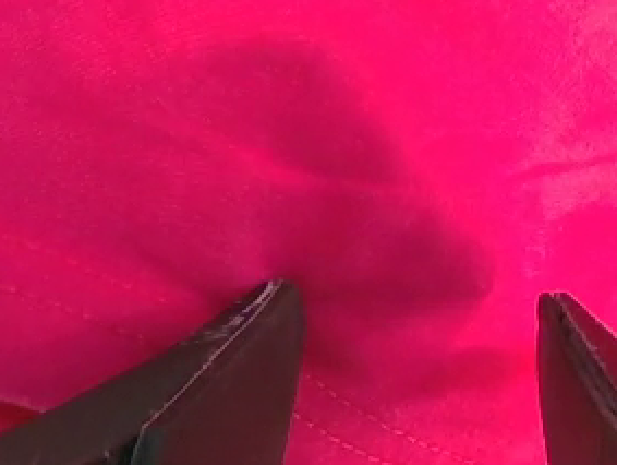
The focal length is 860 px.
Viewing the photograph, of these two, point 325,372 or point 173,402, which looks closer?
point 173,402

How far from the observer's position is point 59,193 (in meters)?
0.133

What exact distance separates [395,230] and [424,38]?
1.30 inches

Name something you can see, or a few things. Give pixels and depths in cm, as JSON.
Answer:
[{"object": "shirt", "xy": [297, 5], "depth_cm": 13.1}]

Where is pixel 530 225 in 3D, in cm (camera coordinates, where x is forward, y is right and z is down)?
(15.4, 4.1, -0.1)

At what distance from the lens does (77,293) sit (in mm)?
138

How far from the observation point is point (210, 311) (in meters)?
0.146

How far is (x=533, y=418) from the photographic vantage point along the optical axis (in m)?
0.167

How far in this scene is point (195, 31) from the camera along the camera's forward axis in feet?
0.425

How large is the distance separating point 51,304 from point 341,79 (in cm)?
5.6

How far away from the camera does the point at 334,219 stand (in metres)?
0.146

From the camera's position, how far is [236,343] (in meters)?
0.117

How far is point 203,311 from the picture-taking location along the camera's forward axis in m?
0.146

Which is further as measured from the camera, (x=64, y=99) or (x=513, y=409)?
(x=513, y=409)

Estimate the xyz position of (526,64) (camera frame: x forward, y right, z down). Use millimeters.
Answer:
(142, 37, -29)

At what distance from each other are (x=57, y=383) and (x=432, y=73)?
0.076m

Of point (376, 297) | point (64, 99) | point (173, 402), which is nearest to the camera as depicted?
point (173, 402)

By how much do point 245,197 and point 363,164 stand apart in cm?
2.0
